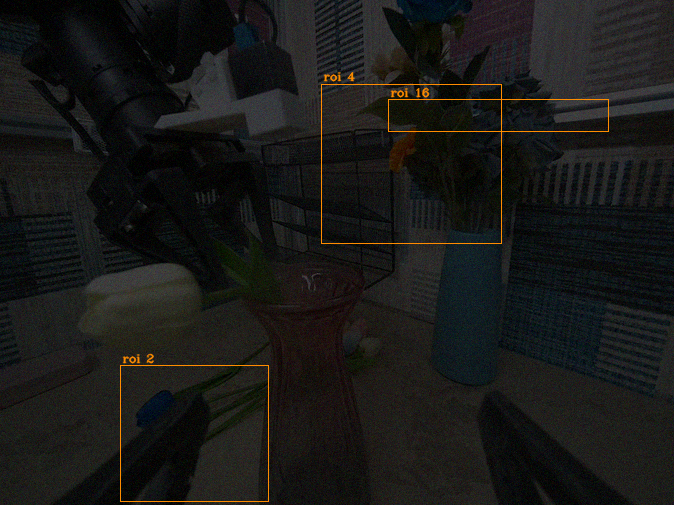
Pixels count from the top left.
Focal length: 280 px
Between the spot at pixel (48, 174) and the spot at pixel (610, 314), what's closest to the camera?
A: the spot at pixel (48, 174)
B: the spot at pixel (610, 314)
B
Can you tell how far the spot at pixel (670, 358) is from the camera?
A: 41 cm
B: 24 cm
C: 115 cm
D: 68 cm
A
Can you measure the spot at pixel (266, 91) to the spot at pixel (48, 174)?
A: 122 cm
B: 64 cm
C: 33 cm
B
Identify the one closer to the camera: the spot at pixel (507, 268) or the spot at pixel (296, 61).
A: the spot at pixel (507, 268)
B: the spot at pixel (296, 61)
A
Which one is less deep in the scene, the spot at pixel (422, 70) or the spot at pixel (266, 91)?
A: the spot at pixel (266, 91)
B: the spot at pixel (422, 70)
A
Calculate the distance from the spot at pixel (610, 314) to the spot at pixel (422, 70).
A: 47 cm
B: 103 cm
A
